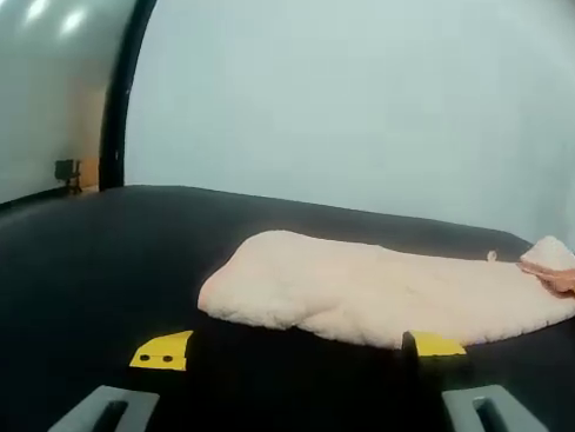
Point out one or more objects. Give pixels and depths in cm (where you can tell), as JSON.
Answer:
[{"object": "pink towel", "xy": [386, 297], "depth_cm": 15.3}, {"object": "black table", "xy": [57, 261]}, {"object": "white wall", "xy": [386, 73], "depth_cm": 49.7}]

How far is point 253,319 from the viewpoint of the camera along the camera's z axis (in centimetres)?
14.1

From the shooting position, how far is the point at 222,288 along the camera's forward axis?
6.20 inches

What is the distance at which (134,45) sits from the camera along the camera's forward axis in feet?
1.52

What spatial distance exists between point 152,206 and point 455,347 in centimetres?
41.8

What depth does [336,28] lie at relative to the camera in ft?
1.55

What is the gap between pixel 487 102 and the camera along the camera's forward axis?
48.7cm

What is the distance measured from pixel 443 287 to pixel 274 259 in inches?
5.80

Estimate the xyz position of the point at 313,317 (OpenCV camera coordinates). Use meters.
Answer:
(0.016, 0.062, 0.145)

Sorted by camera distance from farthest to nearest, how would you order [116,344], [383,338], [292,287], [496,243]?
[496,243] > [292,287] > [383,338] > [116,344]

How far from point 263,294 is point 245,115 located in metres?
0.48

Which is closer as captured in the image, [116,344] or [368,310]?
[116,344]

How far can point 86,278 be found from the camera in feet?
0.48

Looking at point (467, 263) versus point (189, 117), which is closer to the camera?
point (467, 263)

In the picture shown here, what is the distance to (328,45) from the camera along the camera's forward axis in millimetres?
486

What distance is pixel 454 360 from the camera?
2.75 inches

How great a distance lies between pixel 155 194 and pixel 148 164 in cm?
16.7

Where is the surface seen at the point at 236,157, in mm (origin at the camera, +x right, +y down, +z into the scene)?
(-119, -138, 565)
